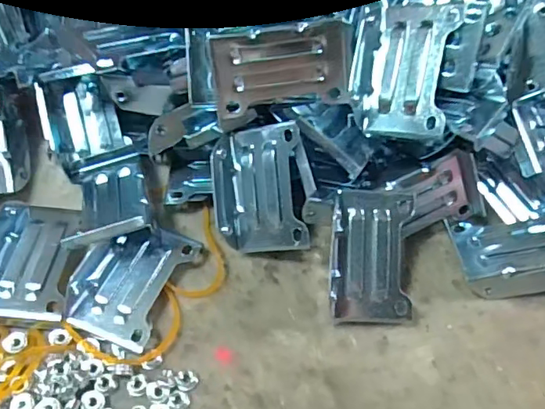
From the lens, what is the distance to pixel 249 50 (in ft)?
0.711

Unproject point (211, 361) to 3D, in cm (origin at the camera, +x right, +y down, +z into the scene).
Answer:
(-2.6, 6.7, 21.9)

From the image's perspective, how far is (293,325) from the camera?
0.231 meters

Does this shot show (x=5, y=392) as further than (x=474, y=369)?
No

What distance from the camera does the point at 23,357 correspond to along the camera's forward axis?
0.212m

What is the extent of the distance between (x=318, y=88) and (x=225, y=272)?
9.5cm

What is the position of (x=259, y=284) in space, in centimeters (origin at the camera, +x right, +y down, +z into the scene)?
(-0.6, 3.8, 24.1)

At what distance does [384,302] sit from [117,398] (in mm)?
118

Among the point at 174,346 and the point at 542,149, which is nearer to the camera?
the point at 174,346

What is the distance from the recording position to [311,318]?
0.763 ft

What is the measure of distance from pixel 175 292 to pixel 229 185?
0.183 ft

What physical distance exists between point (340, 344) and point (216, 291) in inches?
2.39

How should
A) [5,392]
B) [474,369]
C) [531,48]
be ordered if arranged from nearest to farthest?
[5,392] < [474,369] < [531,48]

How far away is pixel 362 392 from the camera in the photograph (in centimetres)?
21.5

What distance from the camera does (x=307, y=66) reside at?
0.732 feet

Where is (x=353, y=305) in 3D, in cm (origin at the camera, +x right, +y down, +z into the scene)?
(3.5, 4.4, 22.4)

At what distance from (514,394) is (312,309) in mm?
92

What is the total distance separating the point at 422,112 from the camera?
8.41 inches

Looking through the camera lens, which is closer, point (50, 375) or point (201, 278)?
point (50, 375)

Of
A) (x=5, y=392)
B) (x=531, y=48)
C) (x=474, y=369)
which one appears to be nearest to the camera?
(x=5, y=392)

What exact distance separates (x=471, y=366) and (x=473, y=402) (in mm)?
15

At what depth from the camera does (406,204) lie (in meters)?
0.230

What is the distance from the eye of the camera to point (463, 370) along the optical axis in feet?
0.730
